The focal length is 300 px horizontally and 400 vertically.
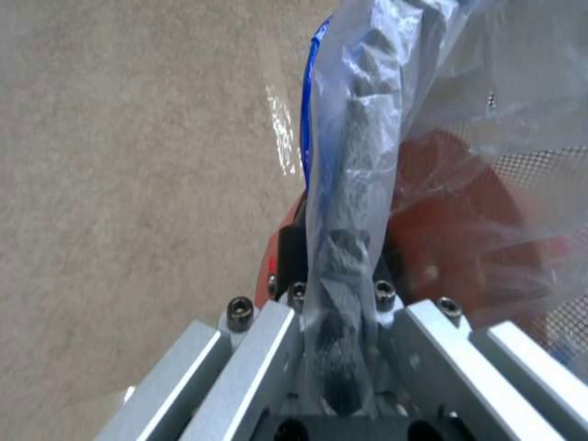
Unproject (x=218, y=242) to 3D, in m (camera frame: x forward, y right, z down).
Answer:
(0.456, -0.116, 0.025)

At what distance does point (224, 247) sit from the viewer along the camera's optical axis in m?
0.46

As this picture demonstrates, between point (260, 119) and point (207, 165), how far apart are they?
120 mm

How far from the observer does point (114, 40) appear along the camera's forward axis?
0.53m

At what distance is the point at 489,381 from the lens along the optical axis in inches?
2.51

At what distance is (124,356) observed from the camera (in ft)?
1.24

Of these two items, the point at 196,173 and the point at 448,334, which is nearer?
the point at 448,334

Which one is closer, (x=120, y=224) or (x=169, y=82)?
(x=120, y=224)

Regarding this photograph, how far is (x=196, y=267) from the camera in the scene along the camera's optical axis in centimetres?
43.6

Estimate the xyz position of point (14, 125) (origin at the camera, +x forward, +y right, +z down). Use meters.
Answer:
(0.436, -0.412, -0.105)

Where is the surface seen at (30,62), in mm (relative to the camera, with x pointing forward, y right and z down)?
(473, -420, -189)

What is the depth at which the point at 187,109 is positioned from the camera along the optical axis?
0.52m

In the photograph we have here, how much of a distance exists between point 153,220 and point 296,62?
0.37 meters

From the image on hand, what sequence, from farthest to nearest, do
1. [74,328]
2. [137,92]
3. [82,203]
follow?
[137,92], [82,203], [74,328]

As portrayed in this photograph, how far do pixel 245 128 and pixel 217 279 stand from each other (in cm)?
21.3

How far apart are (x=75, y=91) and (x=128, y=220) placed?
0.20m

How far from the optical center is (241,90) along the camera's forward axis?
0.56 meters

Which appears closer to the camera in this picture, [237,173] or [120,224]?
[120,224]

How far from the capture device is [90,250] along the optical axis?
408mm

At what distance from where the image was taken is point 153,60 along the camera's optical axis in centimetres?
53.1

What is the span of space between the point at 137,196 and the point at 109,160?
0.204 ft

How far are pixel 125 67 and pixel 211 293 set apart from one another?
1.107 ft

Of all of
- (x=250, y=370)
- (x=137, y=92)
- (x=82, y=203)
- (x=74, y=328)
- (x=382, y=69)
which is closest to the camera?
(x=250, y=370)
